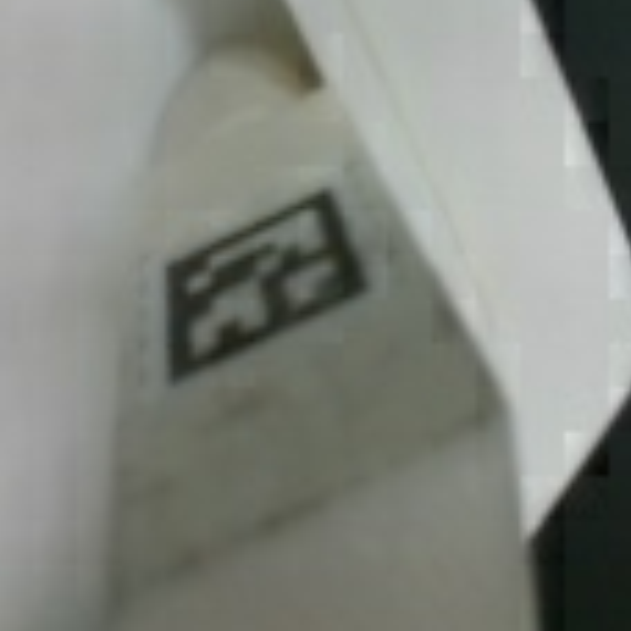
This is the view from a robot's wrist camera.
<question>Depth check: which is nearer the camera, pixel <262, 412> or pixel <589, 63>?</question>
<answer>pixel <262, 412></answer>
<question>Find the real distance, not the image one, between pixel <589, 63> and pixel <74, 606>. Use centimetres. Just the number.</question>
<answer>10.8</answer>
<question>How much distance separates the camera from pixel <146, 8>? Use centimetres. Just the number.</question>
<answer>14.2</answer>
<question>Does the camera see pixel <246, 456> at a greater distance than pixel <296, 152>? True or false?</question>
<answer>False.</answer>
<question>Let me know the depth of pixel <478, 290>. Use centimetres. Just the number.</question>
<answer>13.6</answer>
